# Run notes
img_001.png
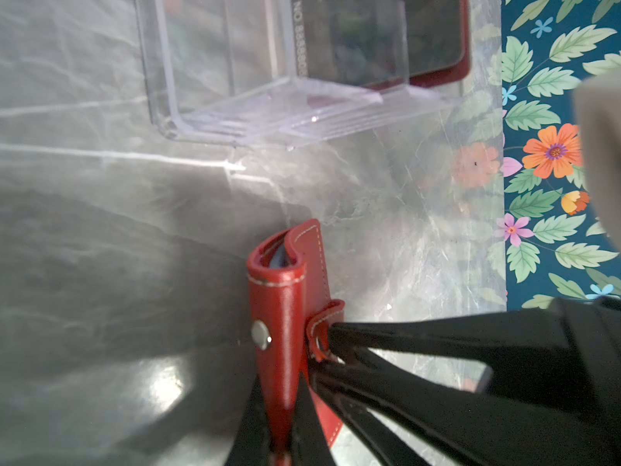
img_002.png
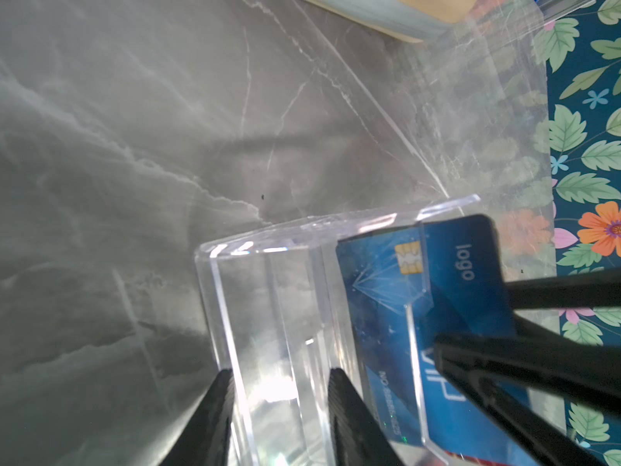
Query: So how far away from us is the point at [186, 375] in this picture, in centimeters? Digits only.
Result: 9.4
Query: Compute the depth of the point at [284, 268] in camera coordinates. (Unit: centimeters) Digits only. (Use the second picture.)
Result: 12.2
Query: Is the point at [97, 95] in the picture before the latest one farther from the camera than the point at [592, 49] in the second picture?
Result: No.
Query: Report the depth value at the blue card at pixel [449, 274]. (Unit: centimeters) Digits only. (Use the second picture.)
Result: 9.2
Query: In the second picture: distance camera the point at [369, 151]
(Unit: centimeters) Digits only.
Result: 17.0
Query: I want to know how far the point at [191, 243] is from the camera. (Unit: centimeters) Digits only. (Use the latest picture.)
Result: 9.7
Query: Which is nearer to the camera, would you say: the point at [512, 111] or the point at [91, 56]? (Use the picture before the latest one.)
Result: point at [91, 56]
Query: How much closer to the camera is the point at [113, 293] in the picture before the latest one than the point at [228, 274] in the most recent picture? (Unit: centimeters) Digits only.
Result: 3.2
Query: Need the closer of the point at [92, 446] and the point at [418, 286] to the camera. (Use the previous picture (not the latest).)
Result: point at [92, 446]
